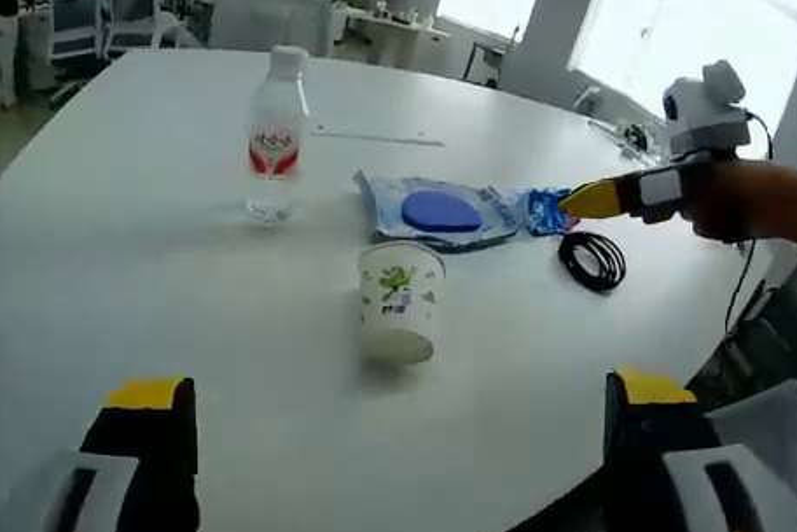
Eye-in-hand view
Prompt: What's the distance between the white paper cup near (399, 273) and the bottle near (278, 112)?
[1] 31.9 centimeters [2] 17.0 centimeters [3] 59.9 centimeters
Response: [2]

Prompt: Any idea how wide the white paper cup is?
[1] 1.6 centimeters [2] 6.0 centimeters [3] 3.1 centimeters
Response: [2]

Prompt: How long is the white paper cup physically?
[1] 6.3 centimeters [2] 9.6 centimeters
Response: [2]

